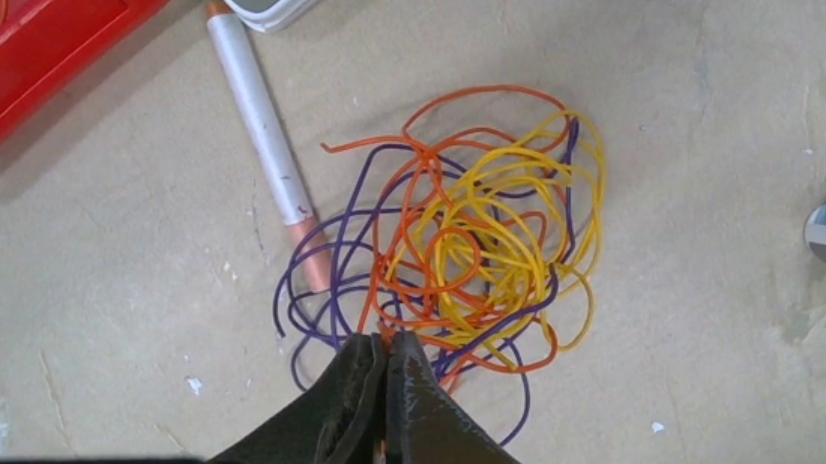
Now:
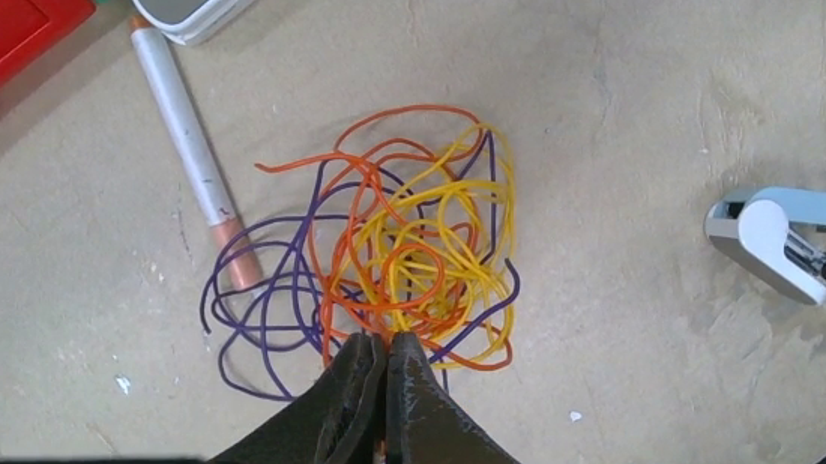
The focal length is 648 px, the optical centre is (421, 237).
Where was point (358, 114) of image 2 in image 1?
[442, 108]
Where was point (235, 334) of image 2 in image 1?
[307, 336]
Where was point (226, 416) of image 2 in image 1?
hidden
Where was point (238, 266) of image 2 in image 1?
[315, 267]
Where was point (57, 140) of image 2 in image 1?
[129, 132]
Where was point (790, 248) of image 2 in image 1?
out of view
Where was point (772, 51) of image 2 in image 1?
out of view
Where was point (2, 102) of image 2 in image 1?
[72, 91]
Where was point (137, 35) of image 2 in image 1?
[214, 21]
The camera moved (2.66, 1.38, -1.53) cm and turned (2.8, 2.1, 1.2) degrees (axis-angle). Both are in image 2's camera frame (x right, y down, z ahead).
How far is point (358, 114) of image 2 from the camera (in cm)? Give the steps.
Same point in image 1: (442, 108)
Lens distortion: small
Corrected for the turn = (442, 108) rotated by (-2.8, -2.1, -1.2) degrees = (416, 141)
Parallax in x = 416 - 358 = 58 px
Pixels from centre = 416 - 421 = -5 px
Depth = (focal length * move right - pixels from centre * move ahead) / parallax = (648 * 2.66 - (-5) * (-1.53)) / 58 = (1723.68 - 7.65) / 58 = 1716.03 / 58 = 29.6 cm
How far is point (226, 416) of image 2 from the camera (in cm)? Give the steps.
Same point in image 1: hidden, so can't triangulate
Depth by eye ~ 29.4 cm
